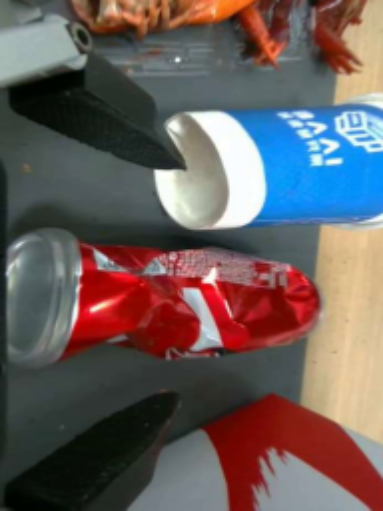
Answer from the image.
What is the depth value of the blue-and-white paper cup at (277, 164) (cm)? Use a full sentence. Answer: The camera sees the blue-and-white paper cup at (277, 164) at a depth of 13.0 cm.
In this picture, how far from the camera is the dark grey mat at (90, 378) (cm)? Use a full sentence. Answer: Looking through the camera, the dark grey mat at (90, 378) is about 15.0 cm away.
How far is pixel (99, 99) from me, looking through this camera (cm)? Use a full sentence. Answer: By my estimate, pixel (99, 99) is 7.5 cm from the camera.
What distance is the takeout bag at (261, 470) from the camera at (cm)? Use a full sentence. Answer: The camera is separated from the takeout bag at (261, 470) by 15.1 cm.
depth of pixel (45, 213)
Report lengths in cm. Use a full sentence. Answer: Measured from the camera, pixel (45, 213) is 13.1 cm away.
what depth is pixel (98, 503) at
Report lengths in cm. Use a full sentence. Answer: The photo places pixel (98, 503) at a depth of 7.1 cm.
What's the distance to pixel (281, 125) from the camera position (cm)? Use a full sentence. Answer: From where the picture was taken, pixel (281, 125) is about 13.6 cm away.
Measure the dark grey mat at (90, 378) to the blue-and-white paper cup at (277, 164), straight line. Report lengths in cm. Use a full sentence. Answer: Taking depth into account, the dark grey mat at (90, 378) and the blue-and-white paper cup at (277, 164) are 13.8 cm apart.
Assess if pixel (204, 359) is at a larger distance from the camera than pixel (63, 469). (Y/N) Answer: Y
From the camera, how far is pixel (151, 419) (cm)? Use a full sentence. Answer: Looking through the camera, pixel (151, 419) is about 10.1 cm away.
